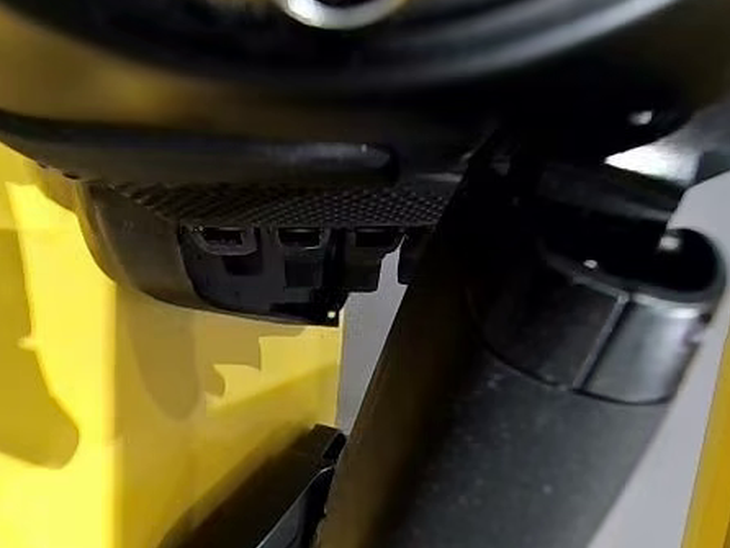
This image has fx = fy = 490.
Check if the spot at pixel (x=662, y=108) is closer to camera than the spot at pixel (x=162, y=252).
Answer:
yes
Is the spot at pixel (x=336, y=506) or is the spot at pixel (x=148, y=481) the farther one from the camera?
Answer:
spot at pixel (x=148, y=481)
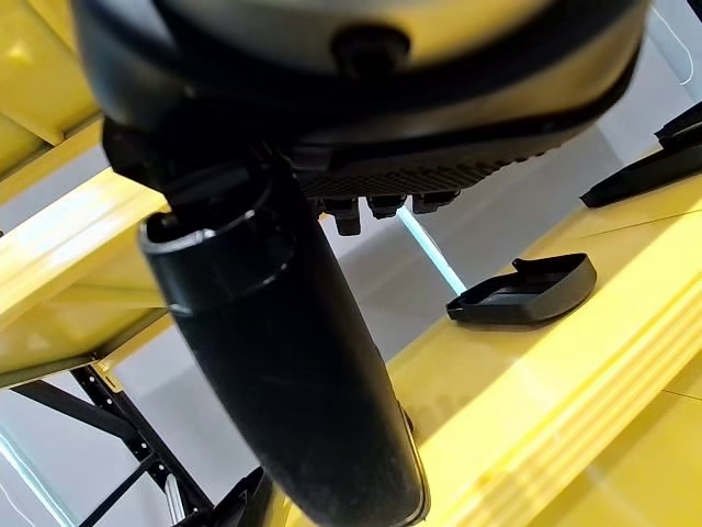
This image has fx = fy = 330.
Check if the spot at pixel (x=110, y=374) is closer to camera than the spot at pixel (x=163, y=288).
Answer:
no
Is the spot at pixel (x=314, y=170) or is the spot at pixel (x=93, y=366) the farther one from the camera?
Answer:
spot at pixel (x=93, y=366)
